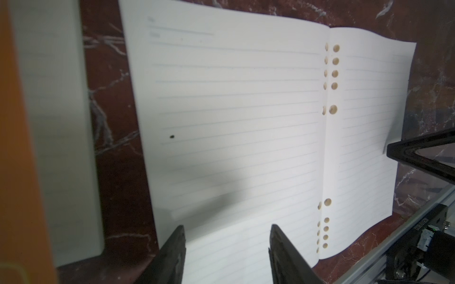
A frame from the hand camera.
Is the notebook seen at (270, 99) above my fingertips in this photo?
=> yes
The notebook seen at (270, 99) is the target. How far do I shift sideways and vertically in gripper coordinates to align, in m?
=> 0.033 right and 0.060 up
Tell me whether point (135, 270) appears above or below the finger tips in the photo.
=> below
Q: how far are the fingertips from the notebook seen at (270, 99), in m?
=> 0.090
